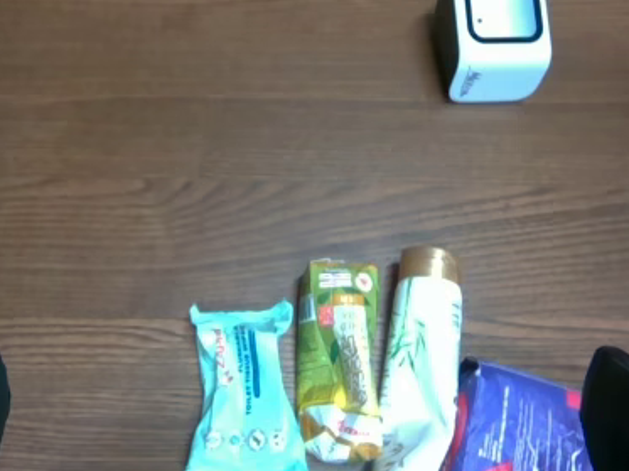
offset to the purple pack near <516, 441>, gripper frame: 15.0 centimeters to the right; 23.3 centimeters down; 17.3 centimeters forward
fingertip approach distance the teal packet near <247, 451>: 17.9 centimeters
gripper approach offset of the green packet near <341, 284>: 25.6 centimeters
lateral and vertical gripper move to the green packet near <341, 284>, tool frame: 4.0 centimeters to the right; 16.9 centimeters down
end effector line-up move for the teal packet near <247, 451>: 2.6 centimeters to the left; 25.0 centimeters down
